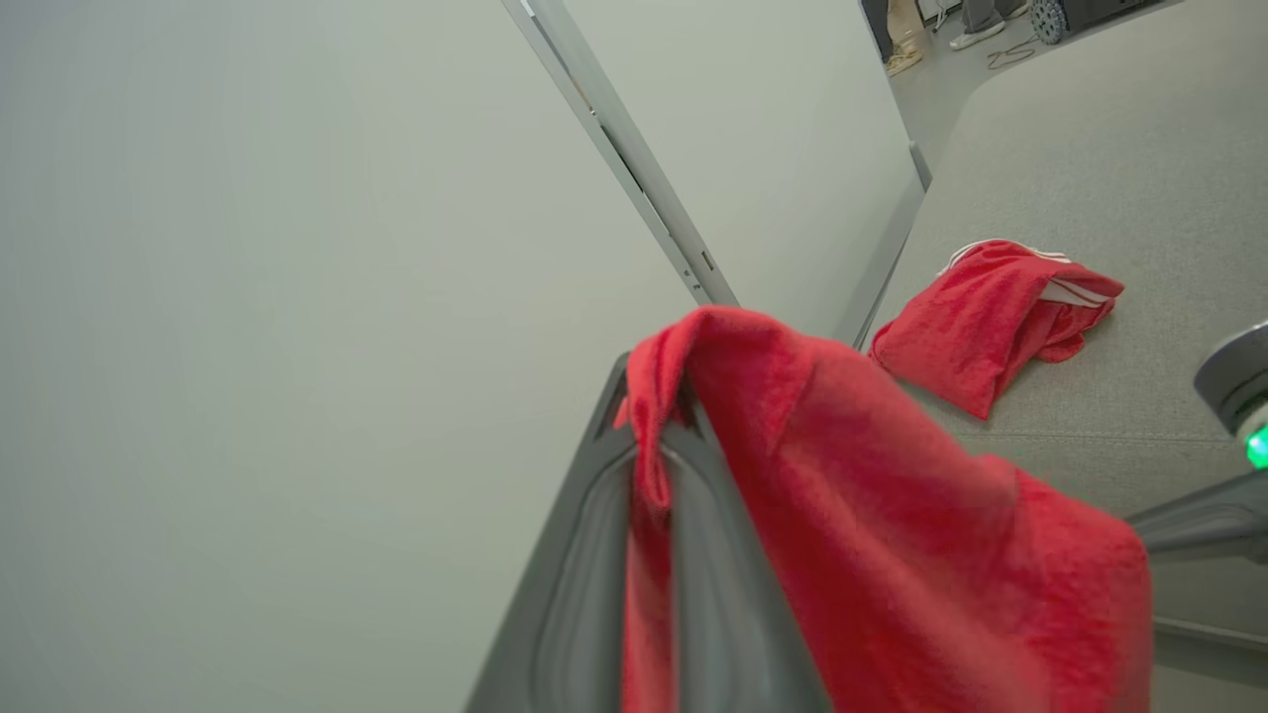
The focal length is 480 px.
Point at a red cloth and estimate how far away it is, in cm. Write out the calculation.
Location: (975, 325)
Endpoints: (950, 267), (1029, 360)
Span in the image = sqrt((1029 - 950)^2 + (360 - 267)^2) = 122 px
Physical span: about 10.9 cm
Distance = focal length * physical span / span in the image = 480 * 10.9 / 122 = 42.9 cm
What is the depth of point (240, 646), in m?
0.370
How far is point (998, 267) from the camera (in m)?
0.431
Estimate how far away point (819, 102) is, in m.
1.038
